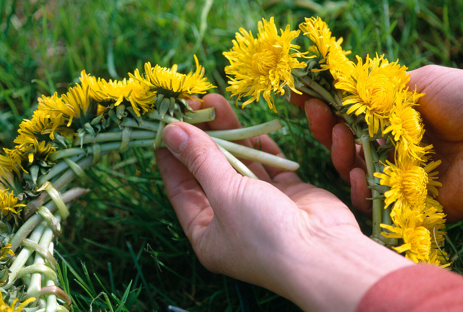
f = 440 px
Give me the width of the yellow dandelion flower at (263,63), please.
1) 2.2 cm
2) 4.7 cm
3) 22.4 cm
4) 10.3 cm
2) 4.7 cm
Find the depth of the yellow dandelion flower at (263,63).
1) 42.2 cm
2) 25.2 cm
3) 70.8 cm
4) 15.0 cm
2) 25.2 cm
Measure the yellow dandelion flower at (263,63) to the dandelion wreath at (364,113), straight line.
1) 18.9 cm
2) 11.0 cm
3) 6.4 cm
3) 6.4 cm
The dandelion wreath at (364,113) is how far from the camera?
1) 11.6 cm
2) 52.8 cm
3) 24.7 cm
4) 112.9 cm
3) 24.7 cm
